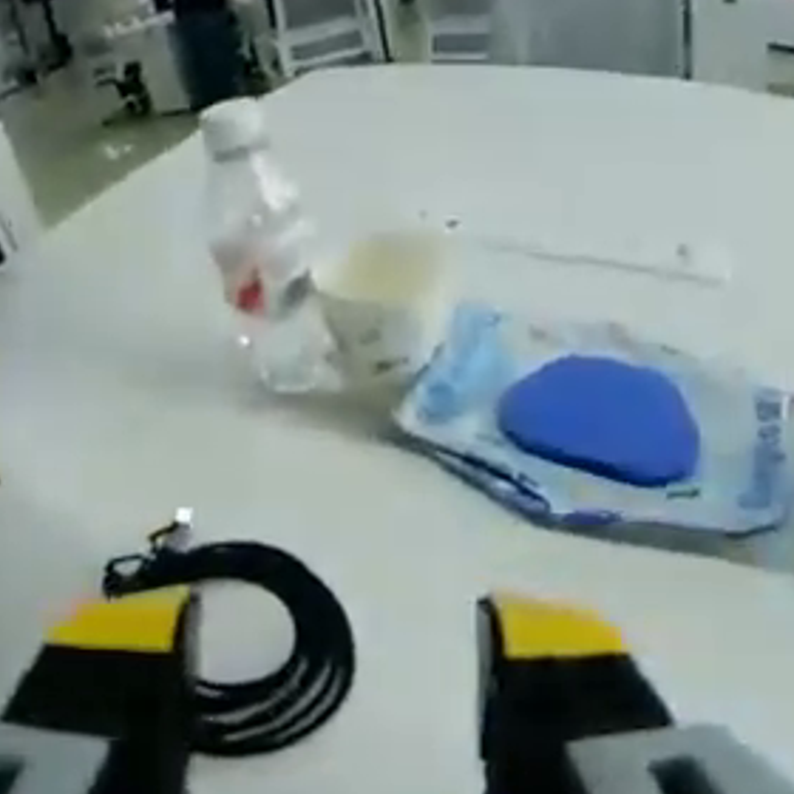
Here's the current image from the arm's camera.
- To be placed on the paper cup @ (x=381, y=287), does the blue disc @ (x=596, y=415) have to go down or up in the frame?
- up
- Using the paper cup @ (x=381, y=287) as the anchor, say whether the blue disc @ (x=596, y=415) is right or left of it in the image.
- right
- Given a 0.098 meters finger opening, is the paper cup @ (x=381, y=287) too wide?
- no
